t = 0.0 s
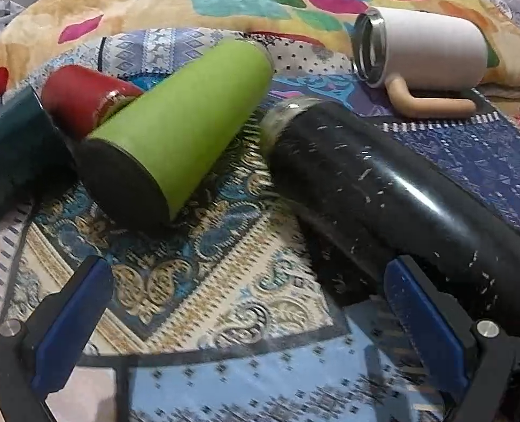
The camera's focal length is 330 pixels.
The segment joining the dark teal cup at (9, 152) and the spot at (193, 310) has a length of 15.4cm.
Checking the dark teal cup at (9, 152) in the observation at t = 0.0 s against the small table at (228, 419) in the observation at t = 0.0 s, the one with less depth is the small table.
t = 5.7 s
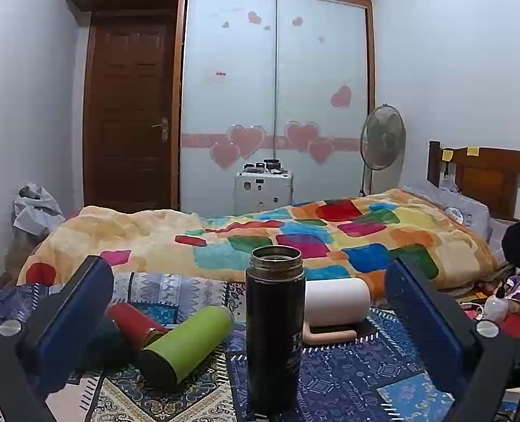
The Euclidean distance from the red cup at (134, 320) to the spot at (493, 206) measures 158.3cm.
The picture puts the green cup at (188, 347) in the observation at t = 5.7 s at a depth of 41.1cm.
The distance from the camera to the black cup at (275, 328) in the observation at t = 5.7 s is 32.4cm.
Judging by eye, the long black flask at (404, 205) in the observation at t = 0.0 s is 11.7cm from the camera.
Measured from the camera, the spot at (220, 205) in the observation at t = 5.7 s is 241.6cm away.
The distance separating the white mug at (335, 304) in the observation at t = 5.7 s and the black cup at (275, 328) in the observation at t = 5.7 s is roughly 23.3cm.
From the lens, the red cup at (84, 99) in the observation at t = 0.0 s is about 19.6cm away.
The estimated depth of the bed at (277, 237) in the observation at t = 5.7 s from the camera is 108.1cm.
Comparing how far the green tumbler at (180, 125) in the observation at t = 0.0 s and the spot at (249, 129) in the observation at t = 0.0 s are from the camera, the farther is the spot at (249, 129) in the observation at t = 0.0 s.
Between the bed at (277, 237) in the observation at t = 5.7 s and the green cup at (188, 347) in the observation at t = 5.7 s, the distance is 69.5cm.
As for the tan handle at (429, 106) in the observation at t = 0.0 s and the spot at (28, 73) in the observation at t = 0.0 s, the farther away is the spot at (28, 73) in the observation at t = 0.0 s.
